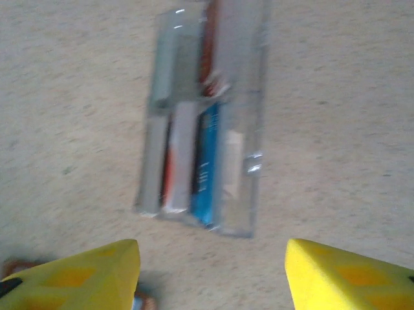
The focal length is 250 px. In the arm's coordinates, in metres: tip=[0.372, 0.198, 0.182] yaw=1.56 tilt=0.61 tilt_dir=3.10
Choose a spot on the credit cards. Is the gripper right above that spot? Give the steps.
Credit cards: at (205, 162)
Where the gripper would land: (208, 226)
Error right in the picture ≈ -0.001 m
Error up in the picture ≈ 0.045 m
Picture right, in the arm's axes = (cos(yaw), sin(yaw)) = (cos(1.56), sin(1.56)) = (0.011, 1.000)
Picture up, in the arm's axes = (-sin(yaw), cos(yaw)) = (-1.000, 0.011)
Move = error right * picture right + error up * picture up = -0.001 * (0.011, 1.000) + 0.045 * (-1.000, 0.011) = (-0.045, -0.001) m
New position = tip + move = (0.372, 0.198) + (-0.045, -0.001) = (0.327, 0.197) m
Length of the move = sqrt((-0.045)^2 + (-0.001)^2) = 0.045 m
Lined up (within 0.02 m)? 0.045 >= 0.02, so no
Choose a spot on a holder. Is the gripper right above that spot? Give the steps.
Holder: at (16, 265)
Where the gripper would land: (208, 226)
Error right in the picture ≈ -0.193 m
Error up in the picture ≈ -0.047 m
Picture right, in the arm's axes = (cos(yaw), sin(yaw)) = (cos(1.56), sin(1.56)) = (0.011, 1.000)
Picture up, in the arm's axes = (-sin(yaw), cos(yaw)) = (-1.000, 0.011)
Move = error right * picture right + error up * picture up = -0.193 * (0.011, 1.000) + (-0.047) * (-1.000, 0.011) = (0.045, -0.194) m
New position = tip + move = (0.372, 0.198) + (0.045, -0.194) = (0.417, 0.004) m
Length of the move = sqrt(0.045^2 + (-0.194)^2) = 0.199 m
Lined up (within 0.02 m)? 0.199 >= 0.02, so no
